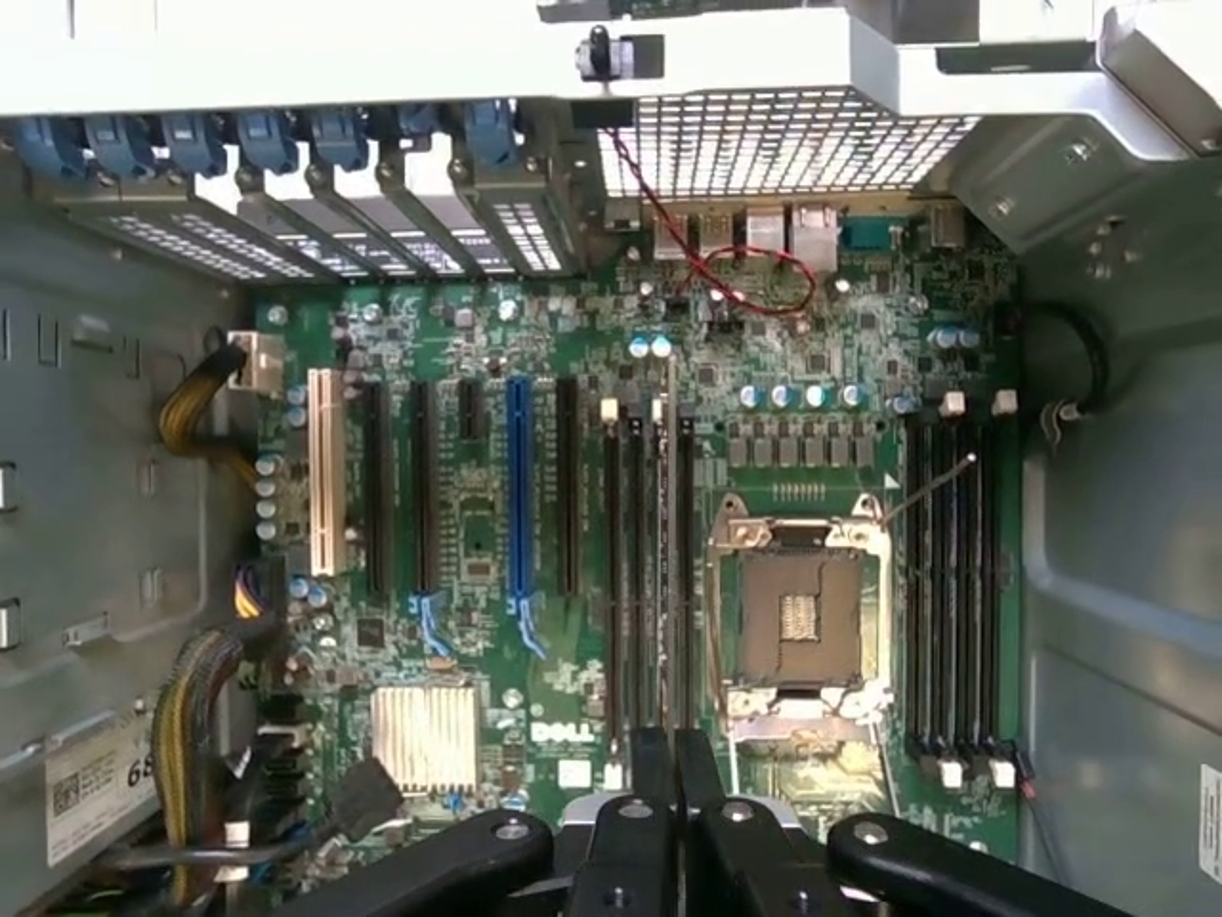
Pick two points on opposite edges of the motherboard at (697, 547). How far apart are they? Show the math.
Physical size ≈ 31.1 cm
Edge pixels: (286, 564), (1019, 534)
Apparent size = sqrt((1019 - 286)^2 + (564 - 534)^2) = 734 px
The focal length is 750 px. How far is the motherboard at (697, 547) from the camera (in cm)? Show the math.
Depth = focal length * physical size / apparent size = 750 * 31.1 / 734 = 31.8 cm
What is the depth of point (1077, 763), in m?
0.273
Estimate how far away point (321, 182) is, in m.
0.212
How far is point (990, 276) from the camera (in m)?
0.310
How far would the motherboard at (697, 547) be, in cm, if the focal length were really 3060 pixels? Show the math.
Depth = focal length * physical size / apparent size = 3060 * 31.1 / 734 = 129.7 cm
